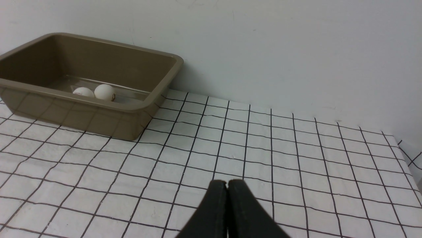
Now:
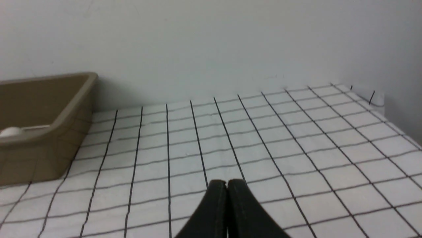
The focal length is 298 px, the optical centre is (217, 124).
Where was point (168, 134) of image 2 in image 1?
[223, 132]
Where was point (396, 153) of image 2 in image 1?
[410, 224]
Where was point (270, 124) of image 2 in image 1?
[311, 154]
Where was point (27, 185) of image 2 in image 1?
[108, 138]
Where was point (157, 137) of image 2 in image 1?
[213, 131]
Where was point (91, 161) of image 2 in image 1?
[159, 134]
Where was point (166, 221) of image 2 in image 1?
hidden
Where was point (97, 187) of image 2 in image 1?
[159, 160]
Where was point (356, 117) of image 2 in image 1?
[391, 176]
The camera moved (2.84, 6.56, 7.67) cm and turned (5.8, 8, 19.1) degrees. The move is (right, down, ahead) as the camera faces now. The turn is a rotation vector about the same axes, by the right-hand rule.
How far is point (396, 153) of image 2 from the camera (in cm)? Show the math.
In image 1: (410, 224)
Lens distortion: small
Without the rotation = (410, 224) rotated by (-5.8, -8, -19.1) degrees = (385, 189)
Parallax in y = 189 - 153 = 36 px
Pixels from centre = 189 - 124 = 65 px
Depth = (focal length · move down - pixels from centre · move ahead) / parallax = (298 · 6.56 - 65 · 7.67) / 36 = (1954.88 - 498.55) / 36 = 1456.33 / 36 = 40.5 cm
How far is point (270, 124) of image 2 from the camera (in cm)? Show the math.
In image 1: (311, 154)
Lens distortion: small
Without the rotation = (311, 154) rotated by (-5.8, -8, -19.1) degrees = (278, 158)
Parallax in y = 158 - 124 = 34 px
Pixels from centre = 158 - 124 = 34 px
Depth = (focal length · move down - pixels from centre · move ahead) / parallax = (298 · 6.56 - 34 · 7.67) / 34 = (1954.88 - 260.78) / 34 = 1694.1 / 34 = 49.8 cm
